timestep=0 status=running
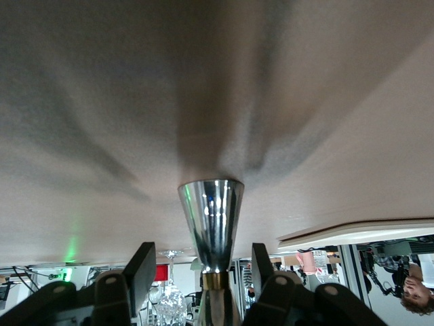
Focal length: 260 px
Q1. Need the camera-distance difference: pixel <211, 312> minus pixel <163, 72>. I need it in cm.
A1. 7 cm.

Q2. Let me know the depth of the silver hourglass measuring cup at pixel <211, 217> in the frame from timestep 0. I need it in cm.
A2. 15 cm.

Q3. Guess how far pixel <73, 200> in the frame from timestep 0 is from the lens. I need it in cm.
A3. 17 cm.

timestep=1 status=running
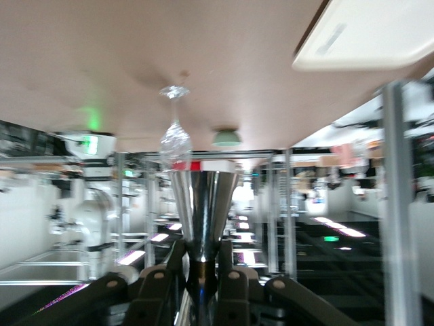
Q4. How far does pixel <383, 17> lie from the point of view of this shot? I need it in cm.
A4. 36 cm.

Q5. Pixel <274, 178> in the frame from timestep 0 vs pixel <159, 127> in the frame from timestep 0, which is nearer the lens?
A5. Pixel <159, 127> in the frame from timestep 0.

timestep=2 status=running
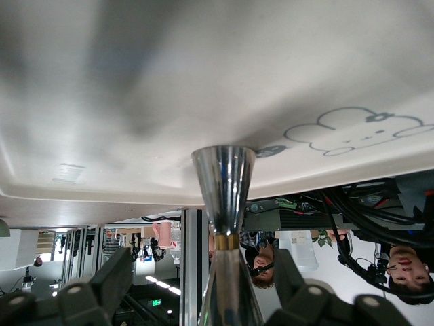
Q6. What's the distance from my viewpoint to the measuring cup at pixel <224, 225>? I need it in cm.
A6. 15 cm.

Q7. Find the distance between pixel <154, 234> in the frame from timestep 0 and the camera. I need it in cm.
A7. 35 cm.

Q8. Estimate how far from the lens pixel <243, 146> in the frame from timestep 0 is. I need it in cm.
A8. 11 cm.

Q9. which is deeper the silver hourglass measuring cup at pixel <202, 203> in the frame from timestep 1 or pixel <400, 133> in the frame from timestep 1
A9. Pixel <400, 133> in the frame from timestep 1.

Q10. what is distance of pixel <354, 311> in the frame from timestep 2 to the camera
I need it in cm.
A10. 10 cm.

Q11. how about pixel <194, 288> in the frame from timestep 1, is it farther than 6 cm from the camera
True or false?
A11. True.

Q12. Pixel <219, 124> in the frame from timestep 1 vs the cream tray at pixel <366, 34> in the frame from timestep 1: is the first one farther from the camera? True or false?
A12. True.

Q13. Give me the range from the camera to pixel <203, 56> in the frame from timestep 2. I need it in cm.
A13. 7 cm.

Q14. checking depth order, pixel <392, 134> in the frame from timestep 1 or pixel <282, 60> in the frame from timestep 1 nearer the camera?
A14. Pixel <282, 60> in the frame from timestep 1.

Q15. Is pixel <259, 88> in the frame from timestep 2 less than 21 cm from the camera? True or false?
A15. True.

